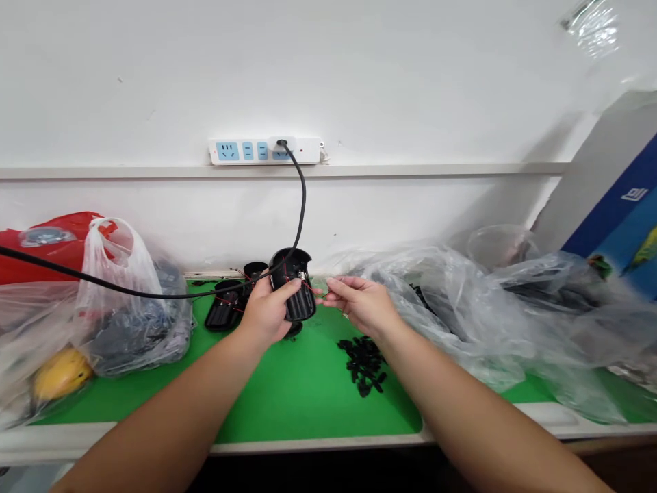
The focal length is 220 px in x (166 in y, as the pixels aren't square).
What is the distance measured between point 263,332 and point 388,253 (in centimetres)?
38.7

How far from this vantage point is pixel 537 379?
1.180 feet

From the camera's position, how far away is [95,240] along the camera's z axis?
24.9 cm

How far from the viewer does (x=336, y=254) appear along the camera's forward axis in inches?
21.59

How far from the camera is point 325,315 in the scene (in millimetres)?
440

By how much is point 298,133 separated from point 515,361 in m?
0.563

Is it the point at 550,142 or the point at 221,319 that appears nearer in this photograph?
the point at 221,319

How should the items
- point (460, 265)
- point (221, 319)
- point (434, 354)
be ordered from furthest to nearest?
1. point (460, 265)
2. point (221, 319)
3. point (434, 354)

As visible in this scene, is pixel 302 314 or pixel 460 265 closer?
pixel 302 314

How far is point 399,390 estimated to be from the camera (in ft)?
1.052

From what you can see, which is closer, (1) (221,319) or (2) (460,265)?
(1) (221,319)

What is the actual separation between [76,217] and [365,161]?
1.909 feet

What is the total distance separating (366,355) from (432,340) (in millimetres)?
112

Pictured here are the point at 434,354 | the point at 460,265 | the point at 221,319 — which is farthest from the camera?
the point at 460,265

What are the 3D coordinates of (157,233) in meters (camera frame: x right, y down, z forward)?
(-0.387, -0.038, 0.430)

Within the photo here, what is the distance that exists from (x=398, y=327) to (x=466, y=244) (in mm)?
370

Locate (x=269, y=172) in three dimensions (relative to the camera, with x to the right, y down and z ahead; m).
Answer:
(-0.109, -0.177, 0.376)

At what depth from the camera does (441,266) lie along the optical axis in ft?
1.635

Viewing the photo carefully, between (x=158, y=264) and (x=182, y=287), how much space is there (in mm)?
78

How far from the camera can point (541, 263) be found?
0.377 meters

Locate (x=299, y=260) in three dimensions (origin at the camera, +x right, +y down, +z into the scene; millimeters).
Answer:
(-45, 28, 315)

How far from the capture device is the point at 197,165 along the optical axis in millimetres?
347

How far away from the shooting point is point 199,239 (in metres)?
0.456
